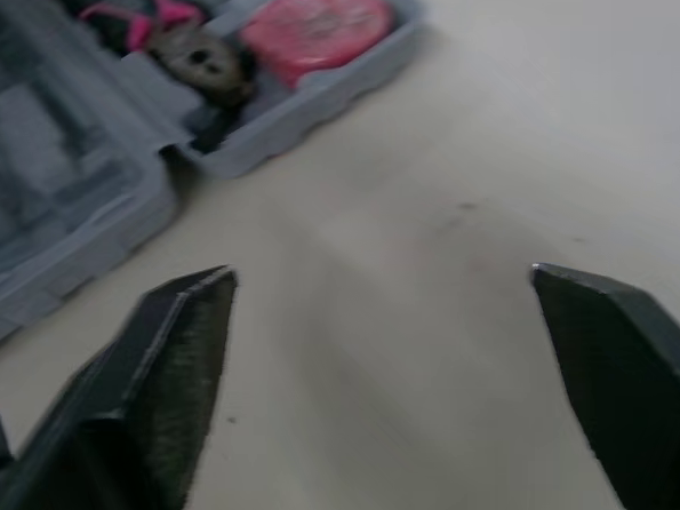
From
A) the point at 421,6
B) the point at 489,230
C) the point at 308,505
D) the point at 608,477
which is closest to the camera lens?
the point at 608,477

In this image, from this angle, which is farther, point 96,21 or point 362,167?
point 96,21

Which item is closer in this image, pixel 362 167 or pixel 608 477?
pixel 608 477

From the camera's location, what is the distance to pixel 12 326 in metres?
0.134

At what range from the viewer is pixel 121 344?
62 mm

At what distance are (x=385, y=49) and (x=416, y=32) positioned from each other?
0.061 feet

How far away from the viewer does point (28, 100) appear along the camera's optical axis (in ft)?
0.595

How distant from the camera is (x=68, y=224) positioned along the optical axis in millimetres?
150

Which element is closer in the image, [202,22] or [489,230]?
[489,230]

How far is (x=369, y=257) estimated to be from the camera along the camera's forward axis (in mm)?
140

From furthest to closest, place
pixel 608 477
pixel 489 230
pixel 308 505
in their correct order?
1. pixel 489 230
2. pixel 308 505
3. pixel 608 477

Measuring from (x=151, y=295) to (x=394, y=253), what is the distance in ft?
0.275

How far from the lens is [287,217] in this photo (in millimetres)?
151

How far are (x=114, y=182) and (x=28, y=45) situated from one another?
0.105 m

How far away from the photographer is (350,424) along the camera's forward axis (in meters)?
0.113

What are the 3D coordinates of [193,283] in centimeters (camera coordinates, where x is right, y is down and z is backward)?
(-2.6, 0.5, -7.8)

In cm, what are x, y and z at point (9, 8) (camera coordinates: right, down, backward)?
(-16.2, -12.1, -21.7)

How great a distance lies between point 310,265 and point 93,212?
0.254 ft

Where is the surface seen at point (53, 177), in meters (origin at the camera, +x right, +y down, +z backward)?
(-0.103, -0.028, -0.159)

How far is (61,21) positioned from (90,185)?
10.3 cm

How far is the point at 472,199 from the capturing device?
148 mm

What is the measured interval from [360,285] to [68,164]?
11.5 centimetres

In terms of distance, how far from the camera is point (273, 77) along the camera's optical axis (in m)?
0.179
